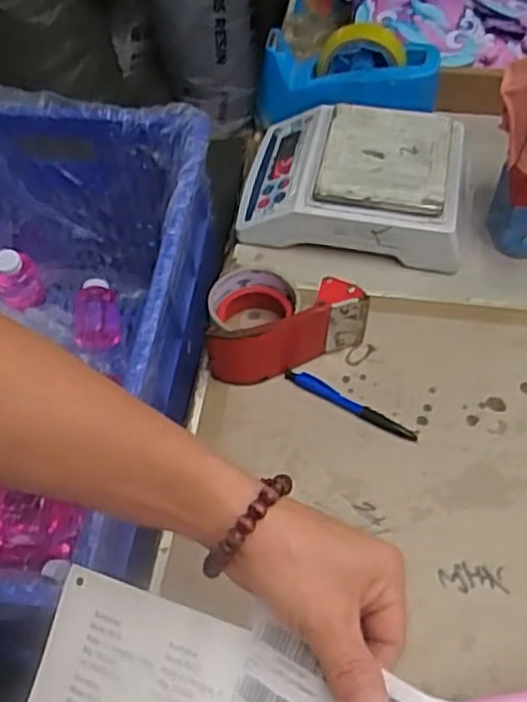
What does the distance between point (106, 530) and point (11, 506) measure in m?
0.157

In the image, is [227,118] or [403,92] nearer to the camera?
[403,92]

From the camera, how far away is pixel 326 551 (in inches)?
13.40

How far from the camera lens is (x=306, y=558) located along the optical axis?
0.336 metres

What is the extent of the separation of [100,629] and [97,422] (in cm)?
13.7

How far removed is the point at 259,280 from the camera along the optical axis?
669 millimetres

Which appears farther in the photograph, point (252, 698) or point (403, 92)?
point (403, 92)

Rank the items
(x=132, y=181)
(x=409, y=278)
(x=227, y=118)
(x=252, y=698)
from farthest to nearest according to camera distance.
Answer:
1. (x=227, y=118)
2. (x=132, y=181)
3. (x=409, y=278)
4. (x=252, y=698)

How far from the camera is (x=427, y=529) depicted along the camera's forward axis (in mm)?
574

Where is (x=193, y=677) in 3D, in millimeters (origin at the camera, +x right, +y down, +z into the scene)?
(-37, 174, 379)

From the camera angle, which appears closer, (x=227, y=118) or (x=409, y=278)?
(x=409, y=278)

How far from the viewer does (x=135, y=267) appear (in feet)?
3.010

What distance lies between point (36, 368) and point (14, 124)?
52.4cm

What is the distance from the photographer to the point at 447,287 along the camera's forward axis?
0.722m

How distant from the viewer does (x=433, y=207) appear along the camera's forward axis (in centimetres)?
68.7

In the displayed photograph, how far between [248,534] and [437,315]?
1.388 feet

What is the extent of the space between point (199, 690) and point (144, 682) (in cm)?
3.3

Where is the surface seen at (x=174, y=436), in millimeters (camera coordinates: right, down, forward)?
(-45, 43, 356)

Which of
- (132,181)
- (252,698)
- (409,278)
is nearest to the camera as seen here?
(252,698)

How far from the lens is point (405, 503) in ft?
1.924

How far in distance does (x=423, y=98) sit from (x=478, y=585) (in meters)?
0.505

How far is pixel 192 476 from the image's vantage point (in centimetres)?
34.7

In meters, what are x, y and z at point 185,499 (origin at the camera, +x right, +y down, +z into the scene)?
(-0.038, 0.072, 0.346)
